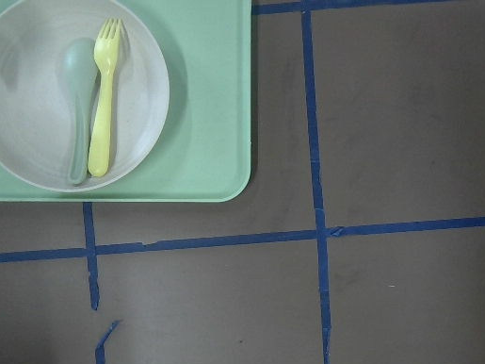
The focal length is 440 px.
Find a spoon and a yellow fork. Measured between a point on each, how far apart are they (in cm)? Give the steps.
Spoon: pixel (80, 71), depth ≈ 44.8 cm
Yellow fork: pixel (107, 40), depth ≈ 43.7 cm
Difference across the image ≈ 4.2 cm
Depth difference = 44.8 - 43.7 = 1.1 cm
Total distance = sqrt(difference across the image^2 + depth difference^2) = sqrt(4.2^2 + 1.1^2) = 4.3 cm
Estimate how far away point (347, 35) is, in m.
0.46
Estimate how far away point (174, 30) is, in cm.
45.6
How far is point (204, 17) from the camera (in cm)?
45.6
